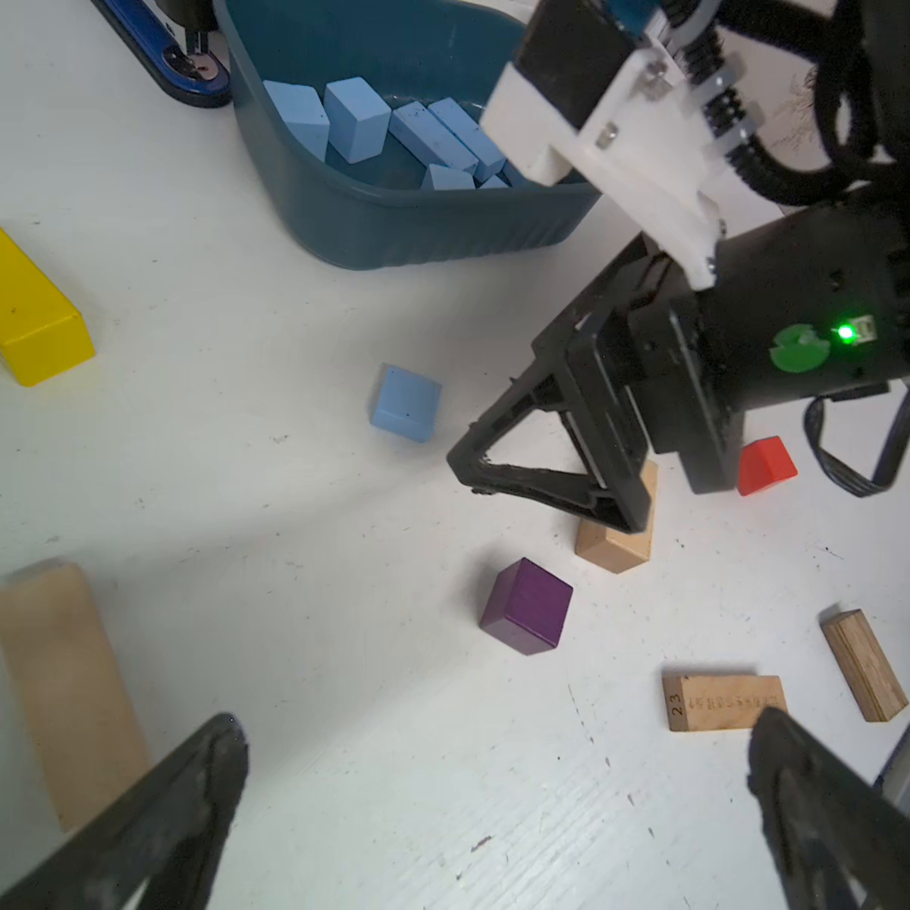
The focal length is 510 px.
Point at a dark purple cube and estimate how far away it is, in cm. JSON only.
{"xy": [526, 608], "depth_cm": 22.9}
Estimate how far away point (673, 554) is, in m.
0.32
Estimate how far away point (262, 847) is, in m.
0.18
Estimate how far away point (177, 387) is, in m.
0.23
